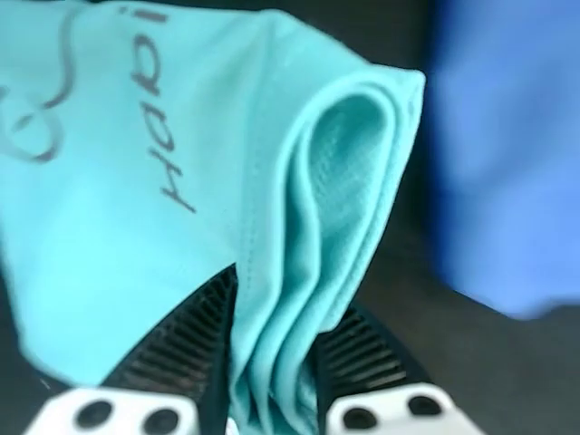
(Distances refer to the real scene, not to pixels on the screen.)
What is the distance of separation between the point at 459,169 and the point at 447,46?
45mm

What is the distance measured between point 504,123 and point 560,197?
0.108ft

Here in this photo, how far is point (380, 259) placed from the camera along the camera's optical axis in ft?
0.65

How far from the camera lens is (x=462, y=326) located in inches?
8.31

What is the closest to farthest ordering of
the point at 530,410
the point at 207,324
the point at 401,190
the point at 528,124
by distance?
1. the point at 207,324
2. the point at 528,124
3. the point at 401,190
4. the point at 530,410

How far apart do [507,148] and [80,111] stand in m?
0.16

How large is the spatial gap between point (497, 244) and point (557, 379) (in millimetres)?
123

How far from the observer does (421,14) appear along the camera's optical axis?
0.518ft

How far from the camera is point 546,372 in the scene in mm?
221

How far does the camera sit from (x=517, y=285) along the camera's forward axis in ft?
0.52

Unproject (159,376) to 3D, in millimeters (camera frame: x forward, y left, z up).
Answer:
(86, 26, -34)

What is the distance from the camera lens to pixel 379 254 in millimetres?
197

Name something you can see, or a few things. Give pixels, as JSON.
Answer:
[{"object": "teal shirt", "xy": [119, 227]}]

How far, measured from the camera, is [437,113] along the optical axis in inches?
6.11

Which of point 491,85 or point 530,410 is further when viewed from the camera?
point 530,410

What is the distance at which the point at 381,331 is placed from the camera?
98 millimetres

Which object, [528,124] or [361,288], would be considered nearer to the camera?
[528,124]

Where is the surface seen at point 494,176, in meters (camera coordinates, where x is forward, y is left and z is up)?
(0.150, -0.076, 0.013)
